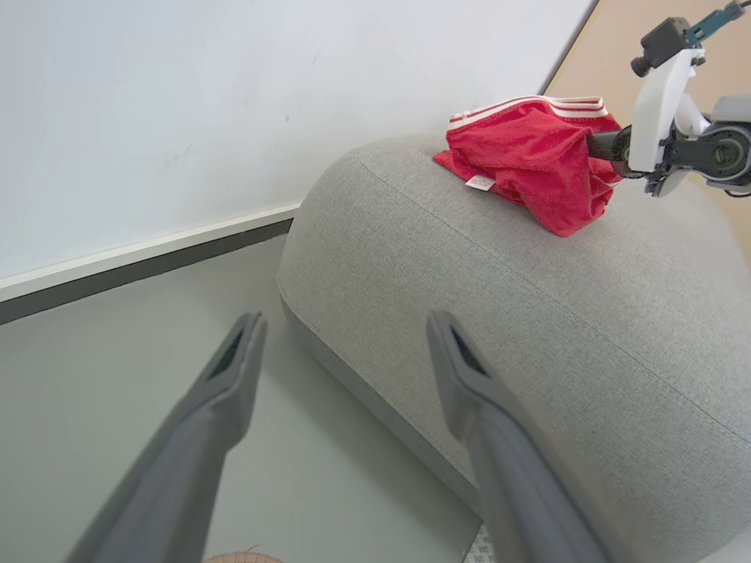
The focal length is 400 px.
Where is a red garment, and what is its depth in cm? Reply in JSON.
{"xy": [516, 140], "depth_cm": 38.3}
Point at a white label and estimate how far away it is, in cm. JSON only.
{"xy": [480, 182], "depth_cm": 41.8}
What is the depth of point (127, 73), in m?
0.435
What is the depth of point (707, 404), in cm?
31.9
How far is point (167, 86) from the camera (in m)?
0.479
